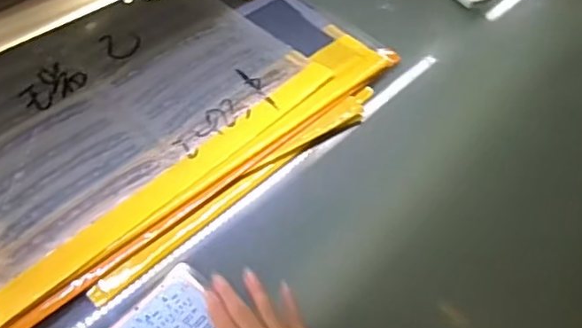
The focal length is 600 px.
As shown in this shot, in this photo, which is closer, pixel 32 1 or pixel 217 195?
pixel 32 1

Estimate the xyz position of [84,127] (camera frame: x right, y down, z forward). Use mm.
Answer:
(-243, -44, 693)

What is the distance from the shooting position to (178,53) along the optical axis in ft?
2.600

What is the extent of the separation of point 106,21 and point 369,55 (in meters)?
0.364

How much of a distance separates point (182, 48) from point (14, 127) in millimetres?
238

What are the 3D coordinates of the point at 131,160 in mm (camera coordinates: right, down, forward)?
(-183, -5, 678)

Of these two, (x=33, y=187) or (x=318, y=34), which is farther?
(x=318, y=34)

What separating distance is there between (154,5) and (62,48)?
0.474 feet

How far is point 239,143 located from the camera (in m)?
0.708

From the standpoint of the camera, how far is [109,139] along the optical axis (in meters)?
0.689

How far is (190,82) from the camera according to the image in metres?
0.759

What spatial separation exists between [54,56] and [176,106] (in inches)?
6.87

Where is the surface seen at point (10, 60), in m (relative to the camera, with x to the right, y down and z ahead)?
(-0.349, -0.128, 0.720)

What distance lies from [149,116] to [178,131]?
42 millimetres

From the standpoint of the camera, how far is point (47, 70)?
2.408 ft

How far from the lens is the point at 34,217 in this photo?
2.037 feet

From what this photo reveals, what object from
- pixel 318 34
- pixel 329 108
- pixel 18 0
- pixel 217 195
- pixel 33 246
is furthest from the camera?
pixel 318 34

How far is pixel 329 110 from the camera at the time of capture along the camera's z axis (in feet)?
2.471

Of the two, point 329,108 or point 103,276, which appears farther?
point 329,108

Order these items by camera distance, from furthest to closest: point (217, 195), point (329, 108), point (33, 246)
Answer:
point (329, 108) → point (217, 195) → point (33, 246)

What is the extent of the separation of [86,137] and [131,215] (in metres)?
0.118

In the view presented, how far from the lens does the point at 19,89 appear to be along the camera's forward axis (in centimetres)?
71.4

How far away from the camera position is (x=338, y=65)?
2.606 feet
